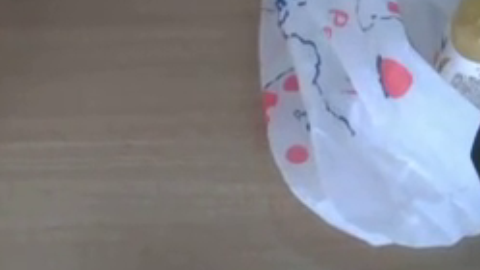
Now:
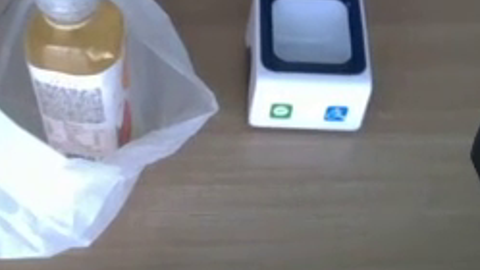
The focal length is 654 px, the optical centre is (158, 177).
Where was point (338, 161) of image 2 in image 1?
out of view
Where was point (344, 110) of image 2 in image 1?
out of view
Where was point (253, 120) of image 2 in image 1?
out of view
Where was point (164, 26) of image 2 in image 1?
out of view
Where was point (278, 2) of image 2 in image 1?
out of view
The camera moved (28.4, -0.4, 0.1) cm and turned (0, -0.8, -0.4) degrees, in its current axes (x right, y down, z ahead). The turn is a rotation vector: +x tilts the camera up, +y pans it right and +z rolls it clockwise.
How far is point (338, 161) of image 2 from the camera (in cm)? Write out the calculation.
In image 1: out of view, so can't triangulate
Estimated depth: about 52.0 cm
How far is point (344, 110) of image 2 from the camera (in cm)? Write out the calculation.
In image 1: out of view, so can't triangulate
Estimated depth: about 51.3 cm
